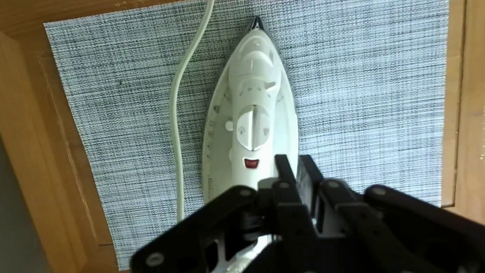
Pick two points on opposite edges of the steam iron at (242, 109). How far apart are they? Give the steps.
Physical size ~ 9.2 cm
Opposite edges: (208, 109), (294, 109)
Size in the image = 294 - 208 = 86 px
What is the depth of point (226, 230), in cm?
10.5
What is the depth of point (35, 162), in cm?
36.5
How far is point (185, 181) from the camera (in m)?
0.364
